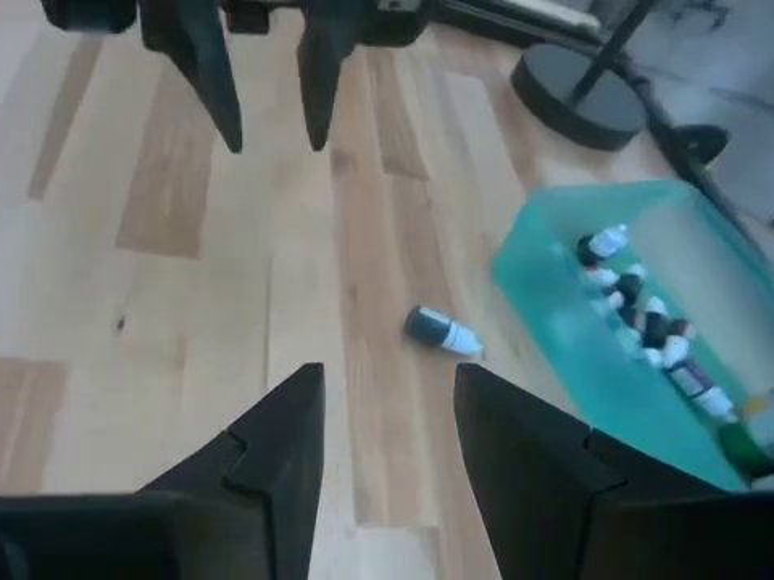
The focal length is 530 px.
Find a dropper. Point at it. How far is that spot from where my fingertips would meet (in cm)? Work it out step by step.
Where the fingertips would meet: pixel (391, 382), depth ≈ 10.9 cm
Dropper: pixel (444, 329), depth ≈ 31.4 cm
Forward = object depth - fingertip depth = 31.4 - 10.9 = 20.5 cm
Right of the fingertips ≈ 5.1 cm
Down from the fingertips ≈ 0.3 cm
Total distance = √(forward² + right² + down²) = √(20.5² + 5.1² + 0.3²) = 21.1 cm
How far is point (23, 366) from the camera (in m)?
0.243
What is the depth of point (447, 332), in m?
0.315
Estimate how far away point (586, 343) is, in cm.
31.5
